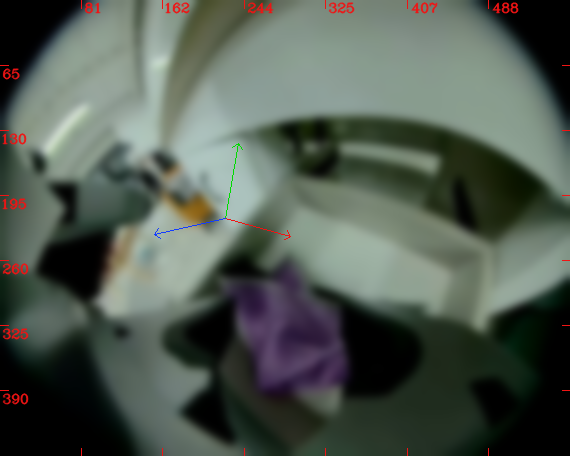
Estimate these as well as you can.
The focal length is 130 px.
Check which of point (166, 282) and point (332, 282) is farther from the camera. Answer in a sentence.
Looking at point (166, 282) and point (332, 282), the one further back is point (166, 282).
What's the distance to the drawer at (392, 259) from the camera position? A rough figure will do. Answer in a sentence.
The distance between the camera and the drawer at (392, 259) comes out to 13 centimeters.
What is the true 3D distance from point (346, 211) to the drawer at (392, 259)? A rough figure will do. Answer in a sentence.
Measured point to point, point (346, 211) and the drawer at (392, 259) are 8 centimeters apart.
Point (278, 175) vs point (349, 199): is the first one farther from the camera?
yes
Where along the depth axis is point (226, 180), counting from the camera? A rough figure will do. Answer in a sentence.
From the viewpoint of this photo, point (226, 180) is 26 centimeters away.
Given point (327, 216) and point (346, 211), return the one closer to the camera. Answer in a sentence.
Of the two, point (327, 216) and point (346, 211), the one nearest the camera is point (346, 211).
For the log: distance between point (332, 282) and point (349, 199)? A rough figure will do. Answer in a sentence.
As the crow flies, point (332, 282) to point (349, 199) is 9 centimeters.
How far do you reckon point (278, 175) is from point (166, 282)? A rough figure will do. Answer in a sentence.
The distance from point (278, 175) to point (166, 282) is 144 centimeters.
